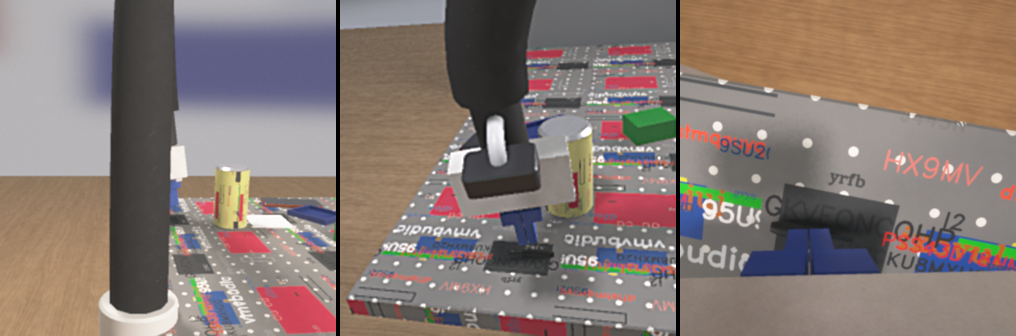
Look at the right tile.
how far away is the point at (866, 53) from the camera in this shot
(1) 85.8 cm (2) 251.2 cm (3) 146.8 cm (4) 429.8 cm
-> (1)
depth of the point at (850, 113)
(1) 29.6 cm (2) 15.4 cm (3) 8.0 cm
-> (2)
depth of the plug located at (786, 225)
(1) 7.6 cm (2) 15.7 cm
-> (2)
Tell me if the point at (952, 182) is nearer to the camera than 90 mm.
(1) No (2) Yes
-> (1)
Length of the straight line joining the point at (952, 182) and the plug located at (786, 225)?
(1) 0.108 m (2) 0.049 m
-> (1)
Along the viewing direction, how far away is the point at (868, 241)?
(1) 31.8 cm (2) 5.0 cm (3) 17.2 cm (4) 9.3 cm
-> (3)
